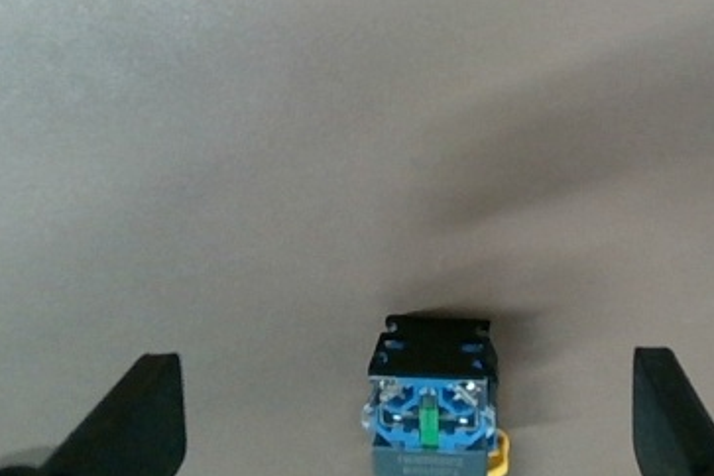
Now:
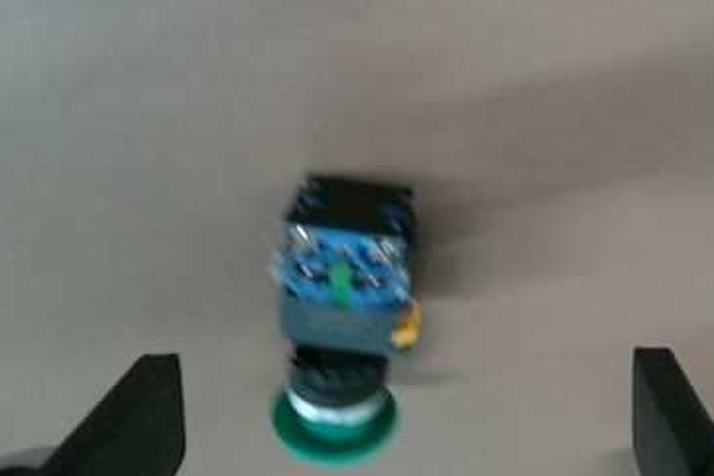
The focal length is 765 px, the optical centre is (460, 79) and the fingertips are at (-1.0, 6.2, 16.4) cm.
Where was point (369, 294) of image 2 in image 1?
[457, 434]
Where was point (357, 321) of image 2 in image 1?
[448, 463]
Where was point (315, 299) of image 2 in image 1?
[406, 445]
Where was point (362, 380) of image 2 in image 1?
out of view
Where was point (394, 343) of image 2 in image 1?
out of view
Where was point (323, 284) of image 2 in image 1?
[413, 428]
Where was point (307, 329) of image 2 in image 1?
out of view
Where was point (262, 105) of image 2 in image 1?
[336, 254]
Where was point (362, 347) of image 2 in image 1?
out of view
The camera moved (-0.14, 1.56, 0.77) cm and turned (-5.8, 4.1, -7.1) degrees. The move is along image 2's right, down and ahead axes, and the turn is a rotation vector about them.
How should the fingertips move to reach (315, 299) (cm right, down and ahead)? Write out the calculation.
Match in image 1: (406, 445)
Lens distortion: small
Without the rotation = (406, 445) rotated by (5.8, -4.1, 7.1) degrees = (315, 345)
Parallax in y = 345 - 299 = 46 px
Pixels from centre = 345 - 79 = 266 px
Depth = (focal length * move down - pixels from centre * move ahead) / parallax = (765 * 1.56 - 266 * 0.77) / 46 = (1193.4 - 204.82) / 46 = 988.58 / 46 = 21.5 cm
Right of the camera = (x - centre x) * depth / focal length = (315 - 460) * 21.5 / 765 = -4.1 cm
Down from the camera = (y - centre y) * depth / focal length = (299 - 79) * 21.5 / 765 = 6.2 cm
From the fingertips = (right, down, depth) - fingertips = (-4.1, 6.2, 21.5) - (-1.0, 6.2, 16.4) = (-3.1, 0.0, 5.1) cm
Between the fingers? no
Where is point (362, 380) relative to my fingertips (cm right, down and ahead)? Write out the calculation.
Match in image 1: out of view, so can't triangulate
Depth ~ 21.9 cm
Right of the camera = (x - centre x) * depth / focal length = (362 - 460) * 21.9 / 765 = -2.8 cm
Down from the camera = (y - centre y) * depth / focal length = (380 - 79) * 21.9 / 765 = 8.6 cm
From the fingertips = (right, down, depth) - fingertips = (-2.8, 8.6, 21.9) - (-1.0, 6.2, 16.4) = (-1.8, 2.4, 5.5) cm
Between the fingers? no
